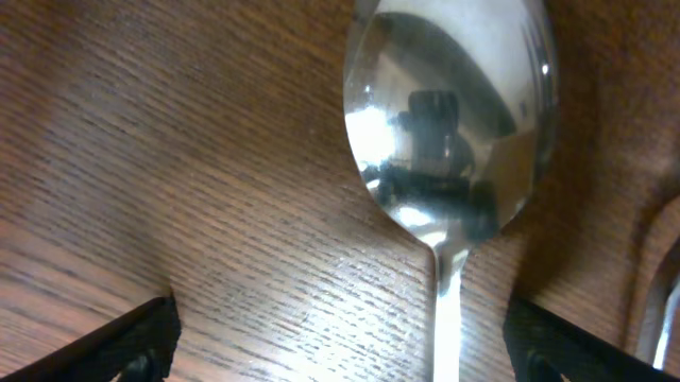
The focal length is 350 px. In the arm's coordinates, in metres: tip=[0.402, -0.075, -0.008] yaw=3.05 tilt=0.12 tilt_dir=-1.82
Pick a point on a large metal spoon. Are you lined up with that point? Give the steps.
Large metal spoon: at (452, 69)
Where the gripper would land: (336, 310)
Offset right in the image ≈ 0.023 m
Offset up in the image ≈ 0.064 m
Image right, in the arm's axes = (cos(yaw), sin(yaw)) = (cos(3.05), sin(3.05)) = (-0.996, 0.091)
Image up, in the arm's axes = (-sin(yaw), cos(yaw)) = (-0.091, -0.996)
Move = offset right × image right + offset up × image up = 0.023 × (-0.996, 0.091) + 0.064 × (-0.091, -0.996) = (-0.029, -0.062) m
New position = tip + move = (0.402, -0.075) + (-0.029, -0.062) = (0.373, -0.137) m
Distance to move = √((-0.029)² + (-0.062)²) = 0.068 m
Lined up (within 0.02 m)? 0.068 ≥ 0.02, so no
